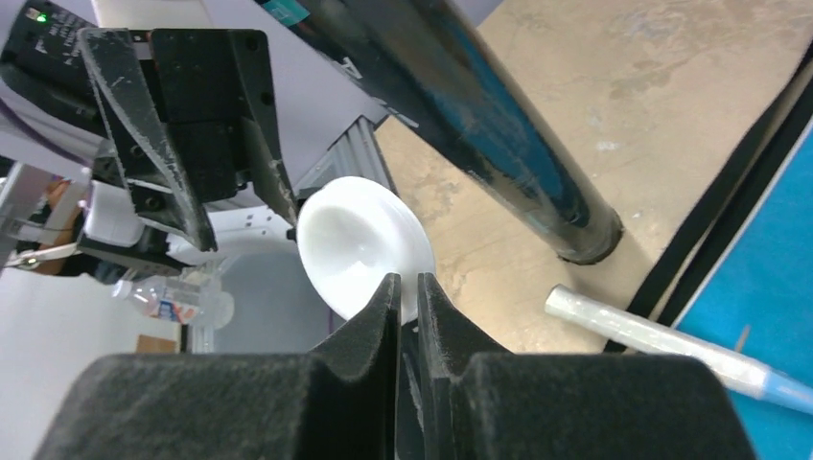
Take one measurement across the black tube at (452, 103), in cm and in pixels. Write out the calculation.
Physical size: about 5.7 cm
Edges: (423, 138), (493, 55)
Apparent size = sqrt((493 - 423)^2 + (138 - 55)^2) = 109 px
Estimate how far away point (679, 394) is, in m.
0.03
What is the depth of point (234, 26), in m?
0.58
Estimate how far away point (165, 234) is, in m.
0.54
